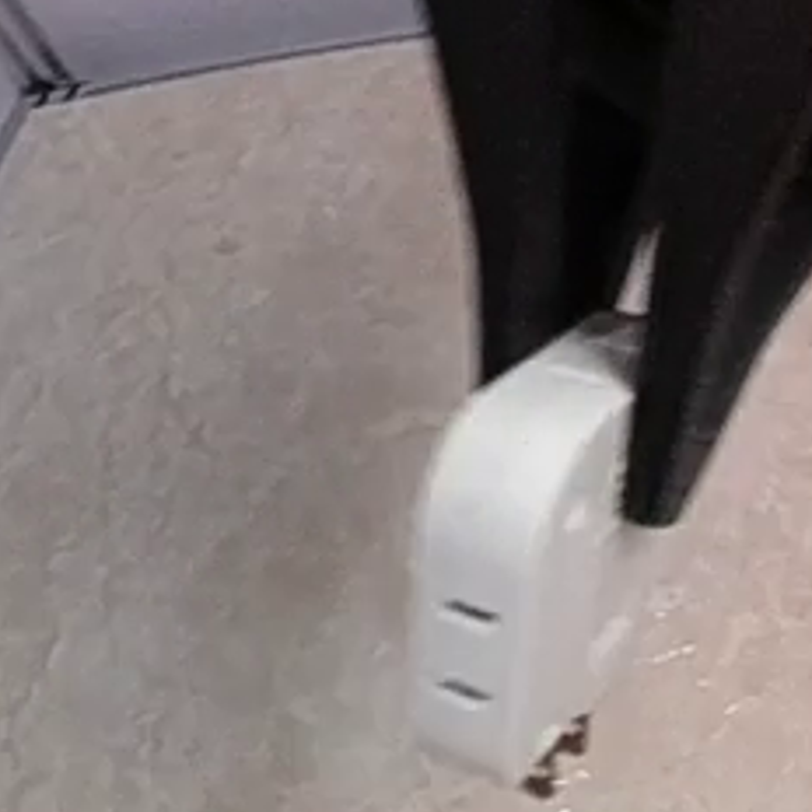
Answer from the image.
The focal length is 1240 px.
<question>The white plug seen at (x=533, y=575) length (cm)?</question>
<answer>Around 5.9 cm long.</answer>
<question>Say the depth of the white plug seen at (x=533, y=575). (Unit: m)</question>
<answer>Its depth is about 0.139 m.</answer>
